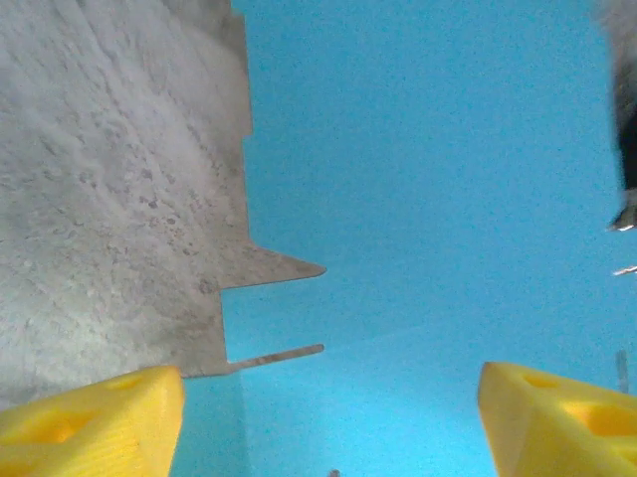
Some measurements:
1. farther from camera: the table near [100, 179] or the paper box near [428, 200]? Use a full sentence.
From the camera's viewpoint, the farther of the table near [100, 179] and the paper box near [428, 200] is the paper box.
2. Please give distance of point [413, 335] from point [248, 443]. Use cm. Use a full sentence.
A straight line from point [413, 335] to point [248, 443] would be 10.0 cm long.
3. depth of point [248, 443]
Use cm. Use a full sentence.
Seen from the camera, point [248, 443] lies at a depth of 16.5 cm.
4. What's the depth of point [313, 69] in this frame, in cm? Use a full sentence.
Point [313, 69] is at a depth of 16.0 cm.
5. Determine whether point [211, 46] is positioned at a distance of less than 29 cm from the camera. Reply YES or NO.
YES.
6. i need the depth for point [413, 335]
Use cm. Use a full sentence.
The estimated depth of point [413, 335] from the camera is 21.2 cm.
